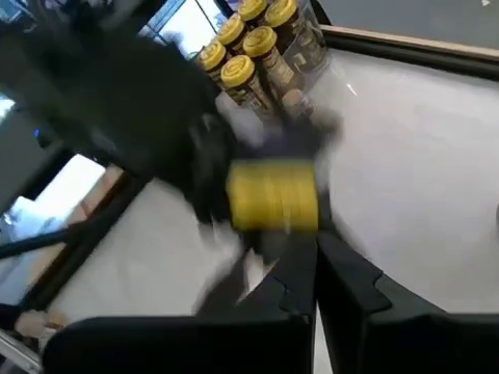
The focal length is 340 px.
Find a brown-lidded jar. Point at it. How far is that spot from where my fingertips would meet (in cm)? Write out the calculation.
Where the fingertips would meet: at (318, 245), depth ≈ 10.9 cm
Brown-lidded jar: at (232, 32), depth ≈ 52.7 cm
Forward = object depth - fingertip depth = 52.7 - 10.9 = 41.8 cm
Right of the fingertips ≈ -9.4 cm
Down from the fingertips ≈ -26.2 cm
Total distance = √(forward² + right² + down²) = √(41.8² + (-9.4)² + (-26.2)²) = 50.2 cm
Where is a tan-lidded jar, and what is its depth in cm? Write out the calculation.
Position in the image: (239, 73)
Edge pixels: (232, 59), (254, 108)
Span in the image = √((254 - 232)² + (108 - 59)²) = 54 px
Real span ≈ 7.4 cm
Depth = focal length × real span / span in the image = 340 × 7.4 / 54 = 46.6 cm
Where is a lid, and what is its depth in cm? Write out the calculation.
Position in the image: (260, 41)
Edge pixels: (247, 54), (271, 29)
Span in the image = √((271 - 247)² + (54 - 29)²) = 35 px
Real span ≈ 4.7 cm
Depth = focal length × real span / span in the image = 340 × 4.7 / 35 = 45.7 cm
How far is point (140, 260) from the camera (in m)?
0.564
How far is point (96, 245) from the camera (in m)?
0.656
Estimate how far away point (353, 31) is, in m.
0.537
